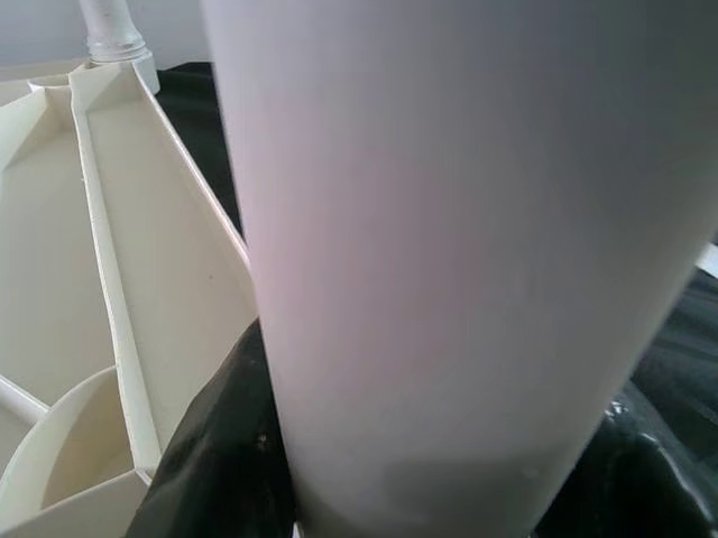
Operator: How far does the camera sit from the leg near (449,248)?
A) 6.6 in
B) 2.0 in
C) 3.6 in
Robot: B)
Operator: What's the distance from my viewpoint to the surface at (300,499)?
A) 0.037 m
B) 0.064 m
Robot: B)
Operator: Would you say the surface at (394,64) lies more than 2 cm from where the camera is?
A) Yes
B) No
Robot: A)
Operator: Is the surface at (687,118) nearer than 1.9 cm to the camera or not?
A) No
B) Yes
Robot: A)
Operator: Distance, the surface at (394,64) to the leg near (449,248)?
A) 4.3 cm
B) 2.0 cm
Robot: B)
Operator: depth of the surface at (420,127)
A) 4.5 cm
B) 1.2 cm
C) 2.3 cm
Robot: A)
